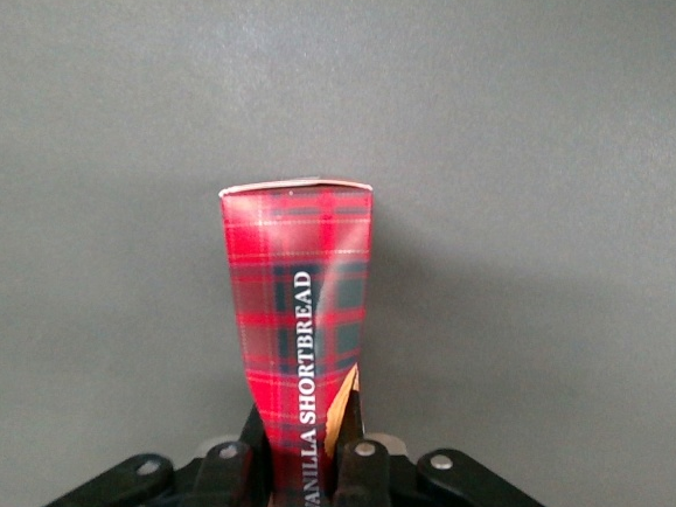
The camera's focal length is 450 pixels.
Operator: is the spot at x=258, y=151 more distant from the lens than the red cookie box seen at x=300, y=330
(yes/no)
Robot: yes
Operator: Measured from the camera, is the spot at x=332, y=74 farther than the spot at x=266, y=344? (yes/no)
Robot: yes
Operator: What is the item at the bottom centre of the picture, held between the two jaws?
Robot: It is a carton of vanilla shortbread with a tartan pattern.
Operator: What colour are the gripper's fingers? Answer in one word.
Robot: Black
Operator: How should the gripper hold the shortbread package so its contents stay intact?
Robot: Grip it gently, because squeezing hard could crush the carton and break the biscuits inside.
